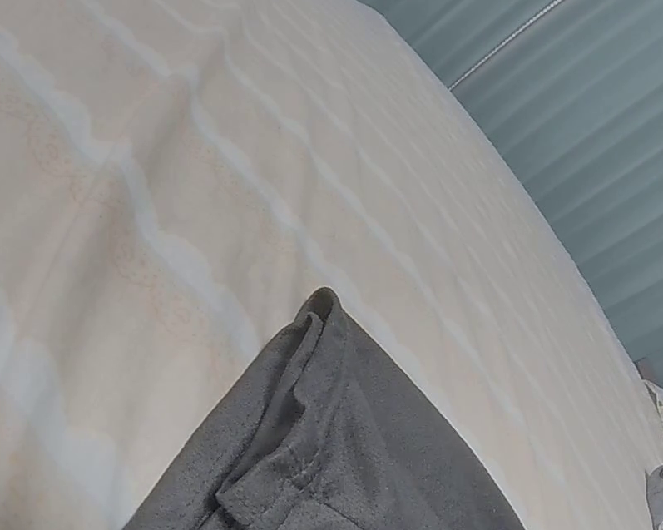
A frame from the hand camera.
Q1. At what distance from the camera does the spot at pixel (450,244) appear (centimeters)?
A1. 38.8 cm.

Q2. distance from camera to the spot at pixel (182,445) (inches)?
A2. 4.4 in.

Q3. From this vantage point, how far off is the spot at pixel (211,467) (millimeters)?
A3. 112 mm.

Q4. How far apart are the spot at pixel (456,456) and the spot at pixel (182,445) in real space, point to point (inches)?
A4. 5.3 in.

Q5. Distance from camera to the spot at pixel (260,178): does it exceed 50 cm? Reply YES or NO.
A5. NO.

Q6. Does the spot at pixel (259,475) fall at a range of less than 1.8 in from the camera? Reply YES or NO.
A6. NO.

